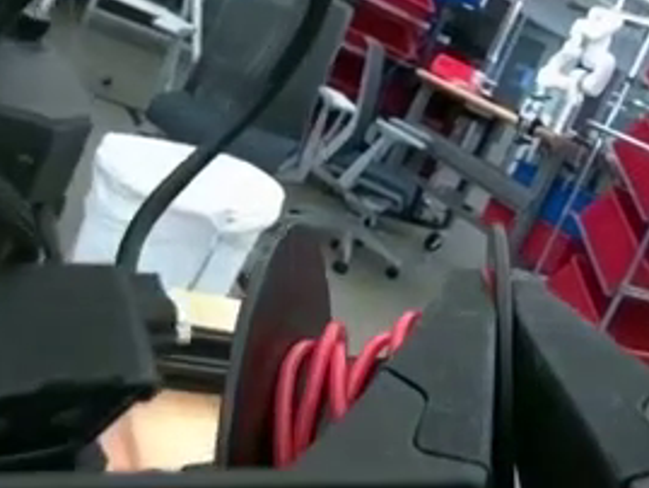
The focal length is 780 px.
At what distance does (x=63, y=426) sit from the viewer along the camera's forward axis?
0.683 ft

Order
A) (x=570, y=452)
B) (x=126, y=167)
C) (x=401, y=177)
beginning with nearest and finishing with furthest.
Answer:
(x=570, y=452) < (x=126, y=167) < (x=401, y=177)

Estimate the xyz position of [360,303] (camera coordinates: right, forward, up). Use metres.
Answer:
(0.163, 3.290, -0.240)

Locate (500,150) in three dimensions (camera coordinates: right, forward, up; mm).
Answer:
(872, 3744, 457)

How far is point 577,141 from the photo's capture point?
3.282 m

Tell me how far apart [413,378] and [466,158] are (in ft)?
11.806

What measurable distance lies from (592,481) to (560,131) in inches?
136.17

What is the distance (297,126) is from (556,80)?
120.8 cm

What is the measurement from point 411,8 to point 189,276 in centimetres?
301.3

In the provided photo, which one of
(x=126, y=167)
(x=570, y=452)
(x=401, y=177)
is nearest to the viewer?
(x=570, y=452)

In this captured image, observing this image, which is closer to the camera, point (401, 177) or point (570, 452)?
point (570, 452)

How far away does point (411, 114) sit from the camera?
3.922 m

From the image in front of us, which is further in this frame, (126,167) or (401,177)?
(401,177)

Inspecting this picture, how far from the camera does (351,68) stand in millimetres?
3854

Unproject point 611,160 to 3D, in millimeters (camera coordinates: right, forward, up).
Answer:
(1183, 3072, 340)

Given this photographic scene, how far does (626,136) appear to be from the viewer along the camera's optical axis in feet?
9.670

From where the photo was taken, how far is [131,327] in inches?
8.10

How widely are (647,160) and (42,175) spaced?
2.994 meters

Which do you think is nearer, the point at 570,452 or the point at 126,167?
the point at 570,452

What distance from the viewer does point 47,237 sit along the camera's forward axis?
234 mm

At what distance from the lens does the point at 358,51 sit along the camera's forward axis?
3852mm

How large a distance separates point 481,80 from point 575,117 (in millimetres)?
761

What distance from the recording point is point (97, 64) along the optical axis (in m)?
4.768
